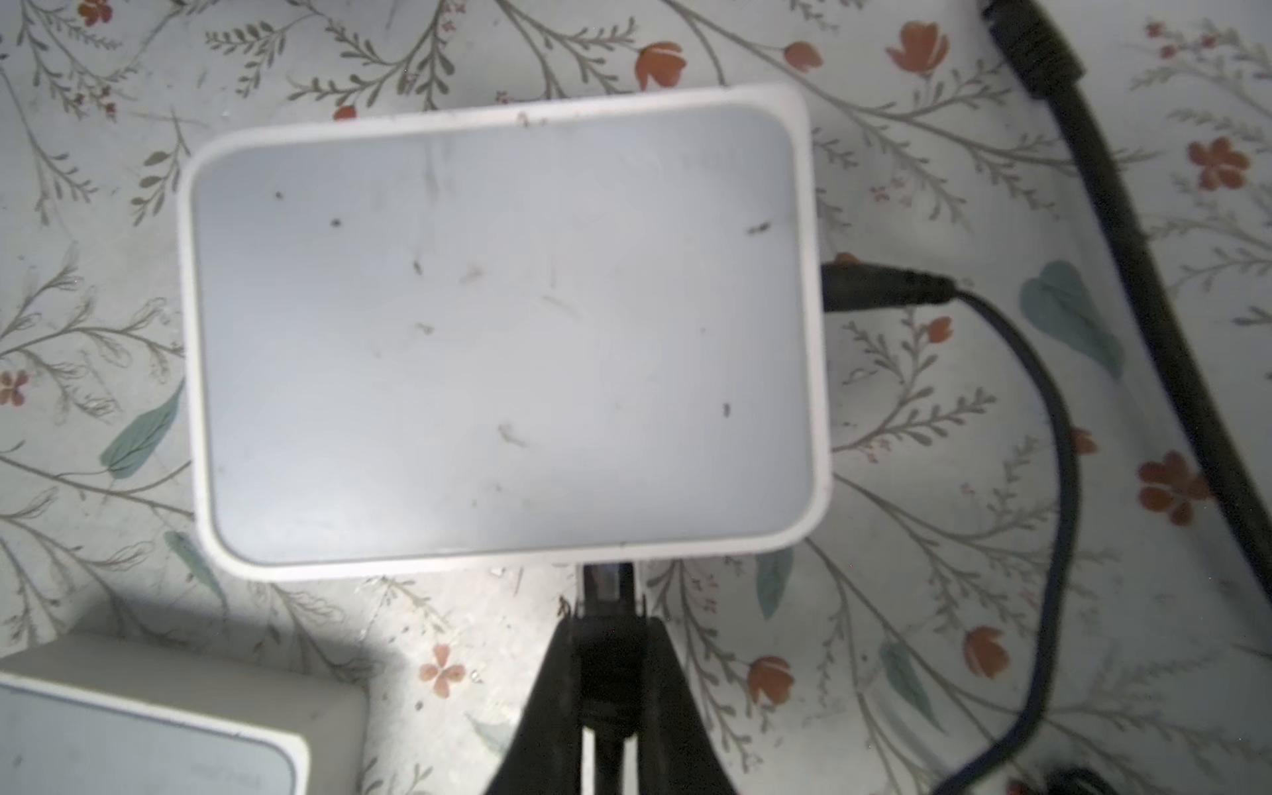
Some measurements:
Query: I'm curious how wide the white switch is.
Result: 72 millimeters
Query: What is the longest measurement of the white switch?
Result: 109 millimeters
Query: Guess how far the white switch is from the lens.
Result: 76 millimeters
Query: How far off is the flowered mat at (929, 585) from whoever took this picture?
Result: 114 millimeters
